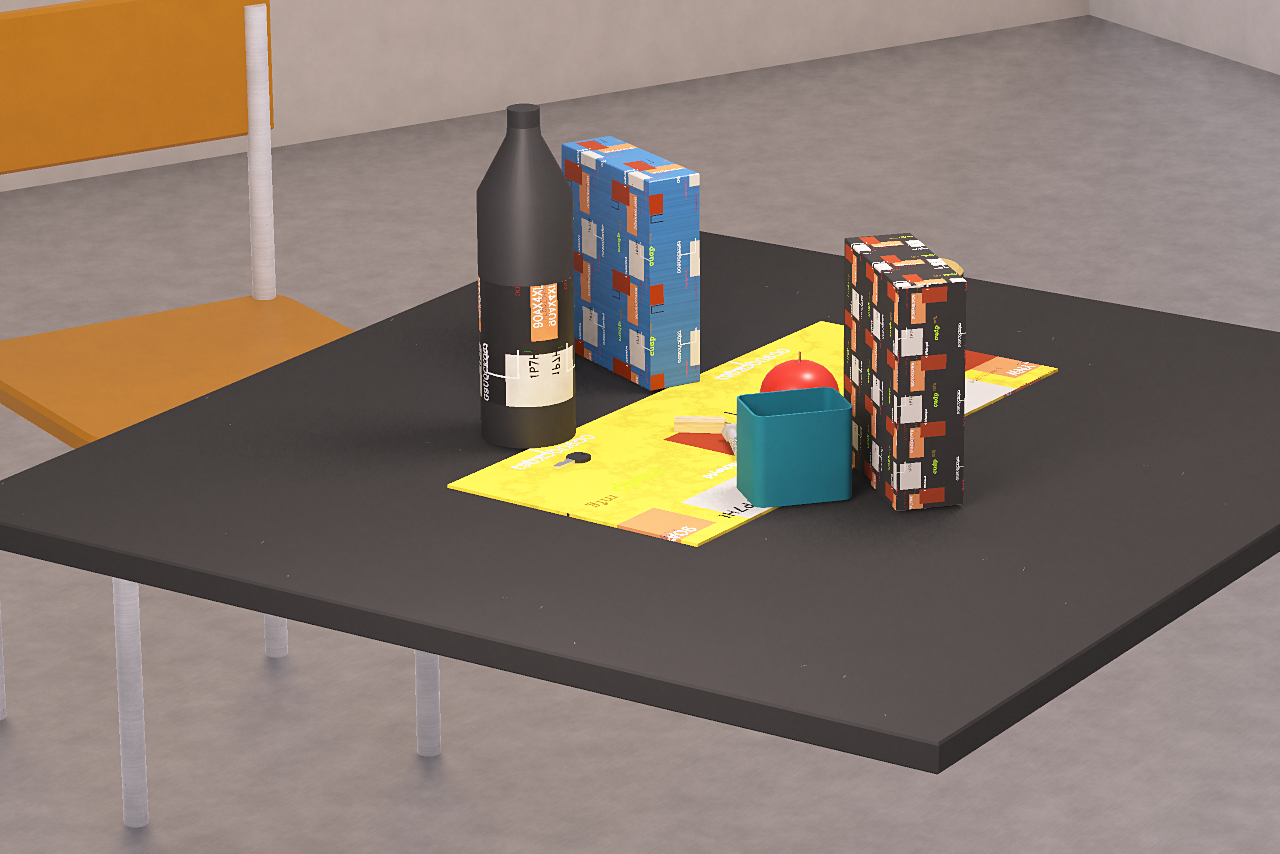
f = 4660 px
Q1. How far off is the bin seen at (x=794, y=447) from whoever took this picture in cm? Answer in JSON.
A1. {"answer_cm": 411}

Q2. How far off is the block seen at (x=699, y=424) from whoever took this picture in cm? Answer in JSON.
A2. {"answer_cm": 432}

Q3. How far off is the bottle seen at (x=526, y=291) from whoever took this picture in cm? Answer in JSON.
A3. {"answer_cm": 423}

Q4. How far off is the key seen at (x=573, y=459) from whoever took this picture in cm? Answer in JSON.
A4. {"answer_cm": 424}

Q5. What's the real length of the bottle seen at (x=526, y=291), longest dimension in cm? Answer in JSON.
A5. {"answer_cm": 32}

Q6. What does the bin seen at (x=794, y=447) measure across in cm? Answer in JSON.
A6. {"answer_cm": 10}

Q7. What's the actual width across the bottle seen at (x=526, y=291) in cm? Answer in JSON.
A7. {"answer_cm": 9}

